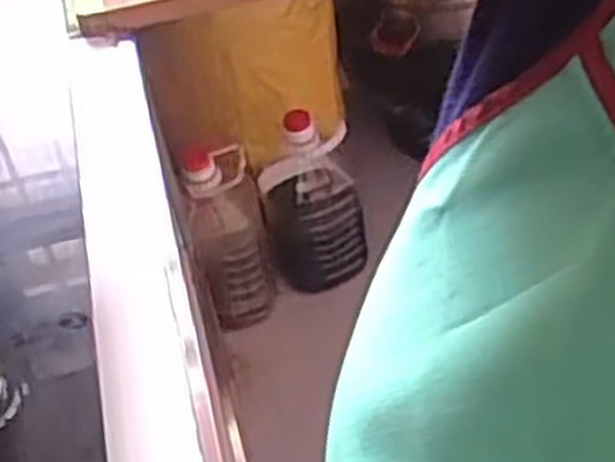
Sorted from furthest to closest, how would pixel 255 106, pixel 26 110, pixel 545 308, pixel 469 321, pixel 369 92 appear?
pixel 369 92, pixel 255 106, pixel 26 110, pixel 469 321, pixel 545 308

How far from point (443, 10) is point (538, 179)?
4.473 ft

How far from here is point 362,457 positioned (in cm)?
25.6

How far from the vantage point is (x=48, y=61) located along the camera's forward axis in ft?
3.468

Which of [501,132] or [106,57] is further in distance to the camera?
[106,57]

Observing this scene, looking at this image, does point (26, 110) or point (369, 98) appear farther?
point (369, 98)

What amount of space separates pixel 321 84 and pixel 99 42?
1.817 feet

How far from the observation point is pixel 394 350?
261 millimetres

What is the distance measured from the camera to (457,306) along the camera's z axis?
0.244 metres

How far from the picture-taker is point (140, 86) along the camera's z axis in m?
1.095

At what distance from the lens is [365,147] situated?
1721 millimetres

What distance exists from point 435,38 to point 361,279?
430mm

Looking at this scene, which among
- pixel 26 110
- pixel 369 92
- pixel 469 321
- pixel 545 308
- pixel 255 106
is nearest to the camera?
pixel 545 308

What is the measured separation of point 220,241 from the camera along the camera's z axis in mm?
1533

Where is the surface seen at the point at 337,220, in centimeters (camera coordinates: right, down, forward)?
(4.9, -1.7, 157.8)

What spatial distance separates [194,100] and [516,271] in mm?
1281

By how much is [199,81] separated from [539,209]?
1.284m

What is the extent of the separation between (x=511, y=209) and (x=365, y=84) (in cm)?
149.0

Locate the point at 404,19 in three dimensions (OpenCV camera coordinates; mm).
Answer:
(152, -332, 1546)

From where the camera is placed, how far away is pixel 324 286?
5.488ft

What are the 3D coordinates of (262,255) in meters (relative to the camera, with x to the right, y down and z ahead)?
(-0.071, 0.038, 1.570)

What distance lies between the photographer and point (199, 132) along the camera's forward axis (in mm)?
1490

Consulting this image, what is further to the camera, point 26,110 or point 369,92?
point 369,92
